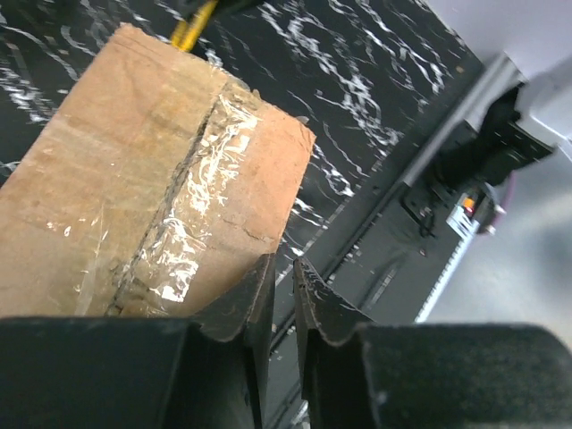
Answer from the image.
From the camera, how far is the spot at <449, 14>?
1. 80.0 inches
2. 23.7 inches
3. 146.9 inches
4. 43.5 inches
2. 23.7 inches
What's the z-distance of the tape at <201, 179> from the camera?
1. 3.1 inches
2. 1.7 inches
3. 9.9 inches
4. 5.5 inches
4. 5.5 inches
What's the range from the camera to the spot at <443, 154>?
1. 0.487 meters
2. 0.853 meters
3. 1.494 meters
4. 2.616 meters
1. 0.487 meters
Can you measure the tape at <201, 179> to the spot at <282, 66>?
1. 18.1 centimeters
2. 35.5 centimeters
2. 35.5 centimeters
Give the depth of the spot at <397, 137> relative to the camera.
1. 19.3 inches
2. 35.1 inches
1. 19.3 inches
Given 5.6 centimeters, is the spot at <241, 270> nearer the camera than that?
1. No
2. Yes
1. No
